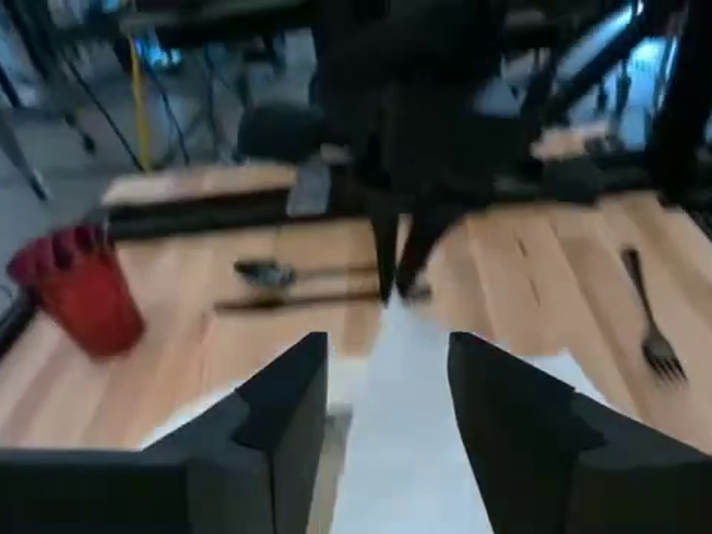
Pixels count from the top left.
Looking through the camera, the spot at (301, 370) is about 8 cm away.
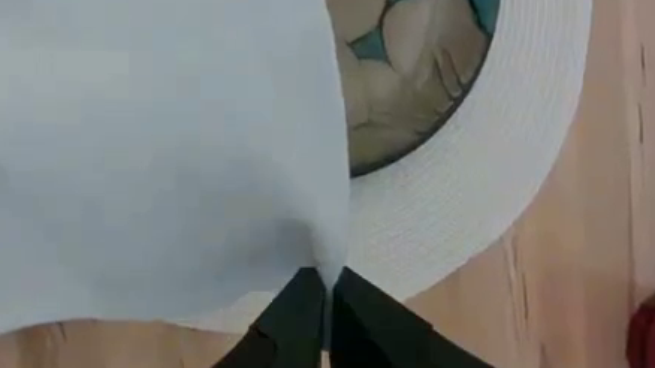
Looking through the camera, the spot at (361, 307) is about 8 cm away.
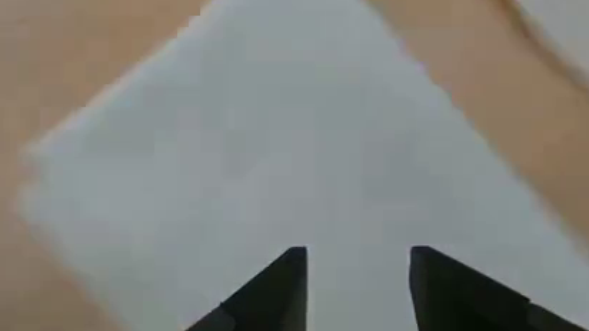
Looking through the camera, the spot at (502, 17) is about 15 cm away.
